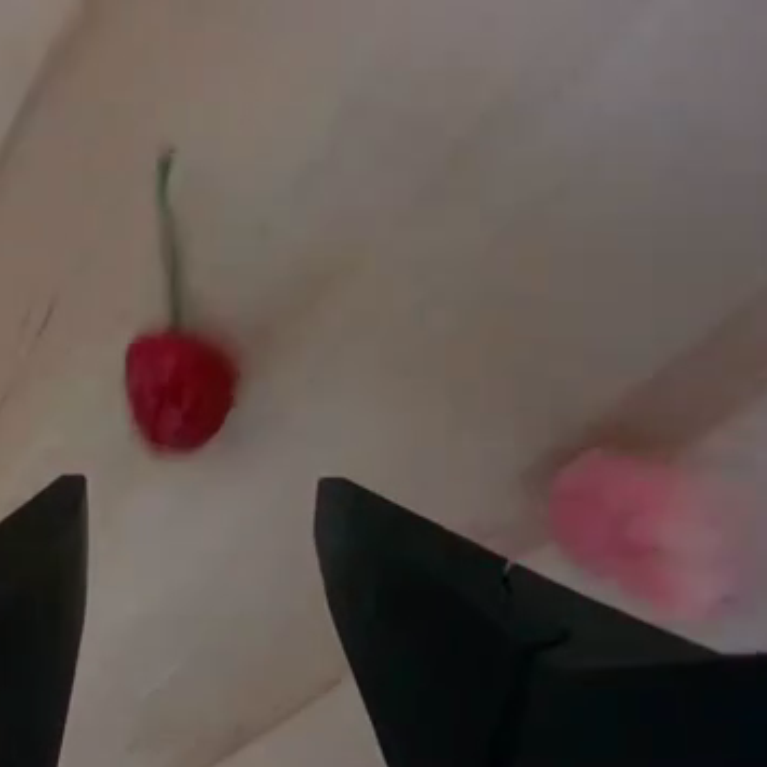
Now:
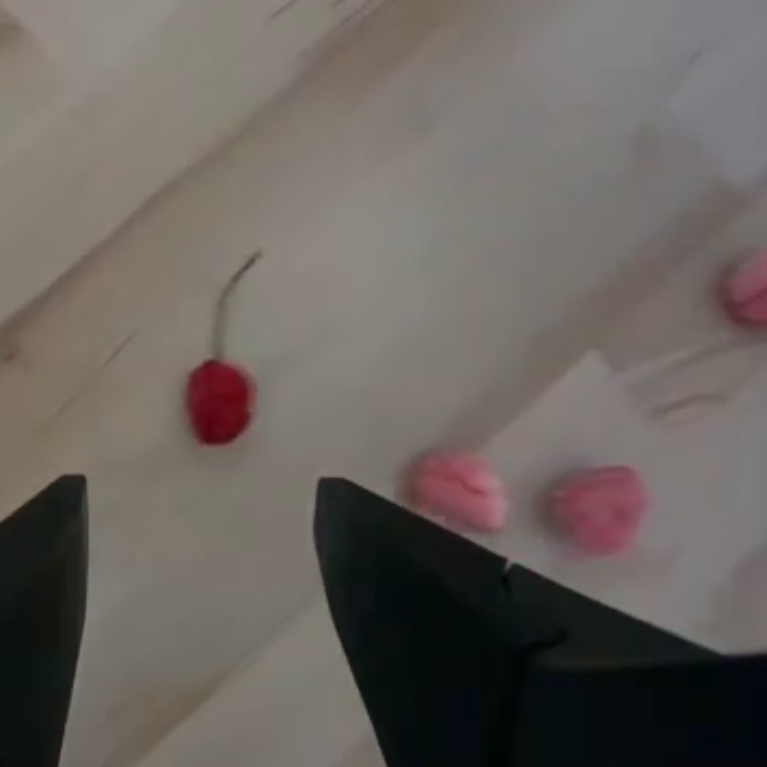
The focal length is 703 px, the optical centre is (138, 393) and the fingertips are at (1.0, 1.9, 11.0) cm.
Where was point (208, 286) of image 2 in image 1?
[135, 222]
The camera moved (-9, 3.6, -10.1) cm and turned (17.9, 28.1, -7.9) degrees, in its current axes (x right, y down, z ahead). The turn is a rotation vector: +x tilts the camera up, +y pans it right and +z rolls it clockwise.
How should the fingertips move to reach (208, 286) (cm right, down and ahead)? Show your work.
Same point in image 1: (135, 222)
Lens distortion: small
Corrected for the turn = (135, 222) rotated by (-17.9, -28.1, 7.9) degrees = (-226, 417)
Shift in x = -226 - 208 = -434 px
Pixels from centre = -226 - 138 = -364 px
Depth = (focal length * move right - pixels from centre * move ahead) / shift = (703 * (-9) - (-364) * (-10.1)) / (-434) = (-6327 - 3676.4) / (-434) = -10003.4 / (-434) = 23.0 cm
Right of the camera = (x - centre x) * depth / focal length = (208 - 138) * 23.0 / 703 = 2.3 cm
Down from the camera = (y - centre y) * depth / focal length = (286 - 393) * 23.0 / 703 = -3.5 cm
Offset = (right, down, depth) - fingertips = (2.3, -3.5, 23.0) - (1.0, 1.9, 11.0) = (1.3, -5.4, 12.0) cm
Between the fingers? no
